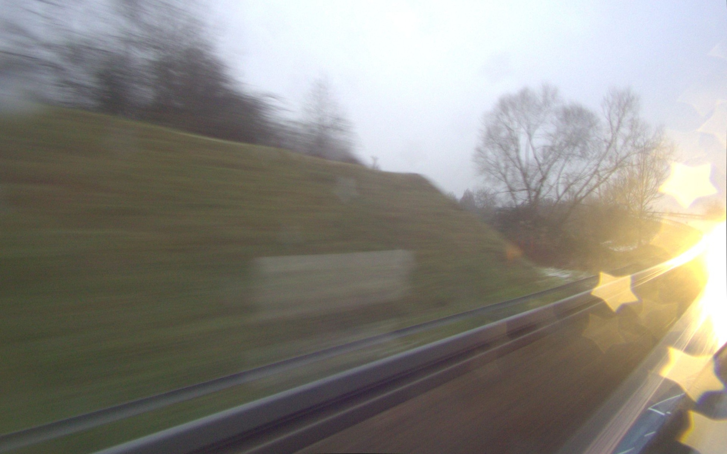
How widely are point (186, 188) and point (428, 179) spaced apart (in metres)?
9.58

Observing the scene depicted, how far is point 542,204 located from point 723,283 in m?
21.8

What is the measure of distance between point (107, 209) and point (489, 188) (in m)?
29.8

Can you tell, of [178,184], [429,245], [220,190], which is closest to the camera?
[178,184]

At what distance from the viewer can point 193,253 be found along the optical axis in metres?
5.50

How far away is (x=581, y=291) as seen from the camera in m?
13.5

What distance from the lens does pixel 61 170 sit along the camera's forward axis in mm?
5620

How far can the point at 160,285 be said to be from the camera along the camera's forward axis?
4796 mm

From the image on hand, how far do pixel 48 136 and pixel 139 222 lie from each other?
2.25 metres

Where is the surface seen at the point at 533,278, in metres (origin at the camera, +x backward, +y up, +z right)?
(-11.74, -1.68, 5.45)

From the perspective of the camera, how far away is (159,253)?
5211 mm

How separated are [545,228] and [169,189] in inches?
1036

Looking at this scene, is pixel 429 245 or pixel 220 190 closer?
pixel 220 190

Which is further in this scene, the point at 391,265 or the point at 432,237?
the point at 432,237

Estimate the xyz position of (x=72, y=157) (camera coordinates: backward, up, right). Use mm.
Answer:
(-5902, 983, -4488)

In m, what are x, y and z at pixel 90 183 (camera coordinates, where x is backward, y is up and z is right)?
(-5.67, 0.57, -4.04)

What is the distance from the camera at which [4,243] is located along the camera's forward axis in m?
4.31

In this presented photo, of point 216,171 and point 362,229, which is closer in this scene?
point 216,171

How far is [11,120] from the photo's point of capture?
19.5 ft

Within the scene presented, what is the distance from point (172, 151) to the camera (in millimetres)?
7288

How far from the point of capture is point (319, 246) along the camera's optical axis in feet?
23.3

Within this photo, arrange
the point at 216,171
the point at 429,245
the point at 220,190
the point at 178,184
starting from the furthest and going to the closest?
the point at 429,245, the point at 216,171, the point at 220,190, the point at 178,184

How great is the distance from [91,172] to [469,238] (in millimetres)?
9518
